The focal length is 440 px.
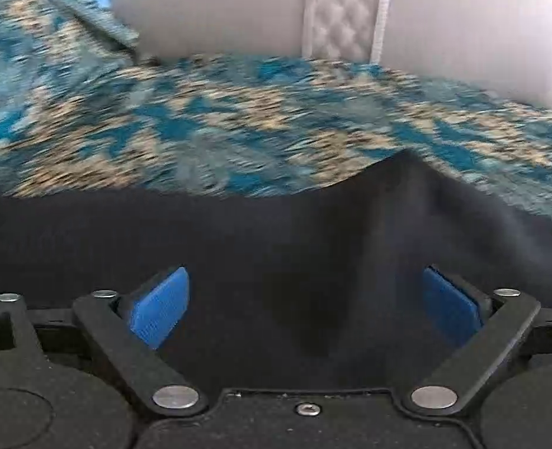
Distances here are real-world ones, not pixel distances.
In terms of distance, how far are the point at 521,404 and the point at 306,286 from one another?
147 mm

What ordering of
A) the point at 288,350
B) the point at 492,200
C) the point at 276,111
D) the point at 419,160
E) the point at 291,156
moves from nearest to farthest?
the point at 288,350
the point at 492,200
the point at 419,160
the point at 291,156
the point at 276,111

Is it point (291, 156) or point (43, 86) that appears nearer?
point (291, 156)

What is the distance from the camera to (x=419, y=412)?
5.9 cm

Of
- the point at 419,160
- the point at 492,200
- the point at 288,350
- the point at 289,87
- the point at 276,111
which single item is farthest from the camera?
the point at 289,87

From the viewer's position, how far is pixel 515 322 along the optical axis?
0.082 meters

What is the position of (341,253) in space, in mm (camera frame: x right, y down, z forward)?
(32, 14, 212)

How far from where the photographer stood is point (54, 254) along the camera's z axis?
7.83 inches

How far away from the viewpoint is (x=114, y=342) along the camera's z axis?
0.080m

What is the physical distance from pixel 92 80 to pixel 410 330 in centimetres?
43.2

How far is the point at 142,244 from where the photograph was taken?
0.690 feet

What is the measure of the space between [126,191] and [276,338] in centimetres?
11.4

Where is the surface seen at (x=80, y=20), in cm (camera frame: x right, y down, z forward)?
(-24.6, -24.0, 46.0)

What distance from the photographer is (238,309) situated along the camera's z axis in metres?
0.192

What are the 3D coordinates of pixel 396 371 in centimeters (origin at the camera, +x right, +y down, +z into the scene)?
(5.0, 6.5, 17.9)

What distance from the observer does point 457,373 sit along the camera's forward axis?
0.222 ft

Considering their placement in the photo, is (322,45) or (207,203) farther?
(322,45)

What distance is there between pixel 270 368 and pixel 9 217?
154mm

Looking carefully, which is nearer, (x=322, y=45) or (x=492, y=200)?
(x=492, y=200)

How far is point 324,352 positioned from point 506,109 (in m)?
0.383

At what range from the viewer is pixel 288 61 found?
478mm

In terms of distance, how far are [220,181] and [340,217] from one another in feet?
0.330

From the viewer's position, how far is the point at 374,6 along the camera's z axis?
443 mm
